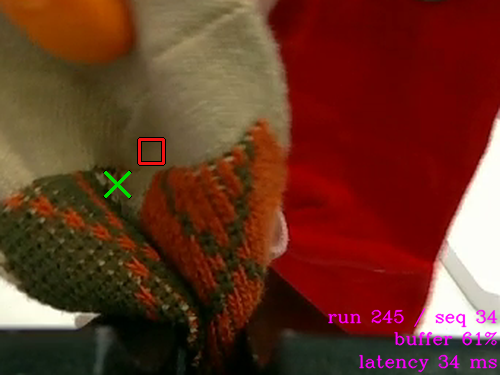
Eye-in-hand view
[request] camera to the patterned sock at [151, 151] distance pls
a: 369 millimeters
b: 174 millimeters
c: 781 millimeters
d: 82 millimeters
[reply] d: 82 millimeters
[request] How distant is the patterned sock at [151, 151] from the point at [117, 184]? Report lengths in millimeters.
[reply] 8 millimeters.
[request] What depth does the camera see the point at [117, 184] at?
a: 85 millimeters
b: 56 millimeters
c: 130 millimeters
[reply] a: 85 millimeters
